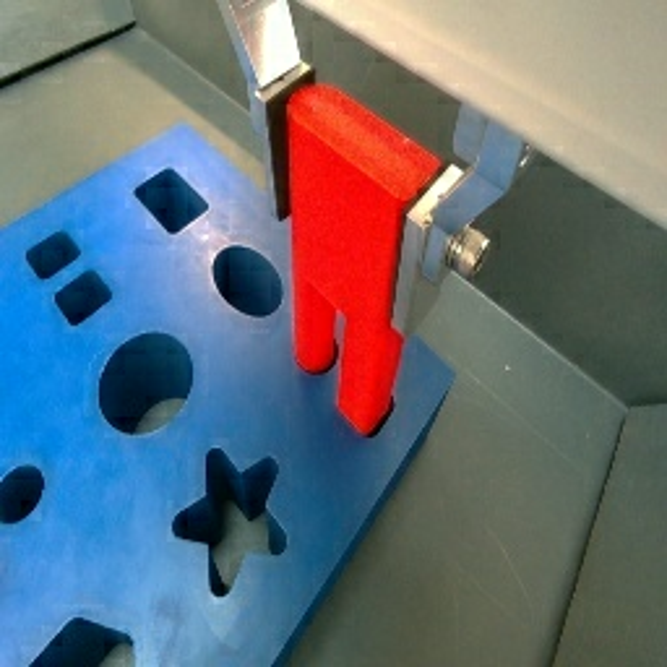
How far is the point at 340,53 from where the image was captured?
314 millimetres

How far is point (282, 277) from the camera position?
9.06 inches

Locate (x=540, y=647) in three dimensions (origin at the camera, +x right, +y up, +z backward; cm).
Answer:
(10.6, -11.6, -19.9)

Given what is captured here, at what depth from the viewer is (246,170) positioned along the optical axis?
350mm

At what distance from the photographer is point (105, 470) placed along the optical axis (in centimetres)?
17.2

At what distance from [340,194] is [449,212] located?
0.035 metres

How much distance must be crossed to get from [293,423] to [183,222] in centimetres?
15.6

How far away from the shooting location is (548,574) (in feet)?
0.705

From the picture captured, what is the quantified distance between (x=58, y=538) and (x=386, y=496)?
14.3cm

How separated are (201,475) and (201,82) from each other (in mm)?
340

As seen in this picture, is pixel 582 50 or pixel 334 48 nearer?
pixel 582 50

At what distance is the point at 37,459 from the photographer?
172 mm

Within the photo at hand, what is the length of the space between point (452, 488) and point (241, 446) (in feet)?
0.410

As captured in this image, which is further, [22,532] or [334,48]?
[334,48]

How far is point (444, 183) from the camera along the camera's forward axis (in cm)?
10.9

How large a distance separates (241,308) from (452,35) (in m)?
0.210

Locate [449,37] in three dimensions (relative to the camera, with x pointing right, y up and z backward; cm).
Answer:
(2.3, 4.1, -7.5)

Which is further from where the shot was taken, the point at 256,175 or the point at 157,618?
the point at 256,175

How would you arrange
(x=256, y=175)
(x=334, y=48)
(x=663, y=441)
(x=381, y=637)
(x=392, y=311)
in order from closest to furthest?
(x=392, y=311) < (x=381, y=637) < (x=663, y=441) < (x=334, y=48) < (x=256, y=175)

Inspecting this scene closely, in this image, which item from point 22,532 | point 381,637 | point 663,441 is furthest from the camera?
point 663,441

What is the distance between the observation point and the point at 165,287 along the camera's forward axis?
219mm

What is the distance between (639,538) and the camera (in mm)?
204

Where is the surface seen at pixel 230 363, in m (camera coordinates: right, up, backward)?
(-0.047, -0.011, -0.201)
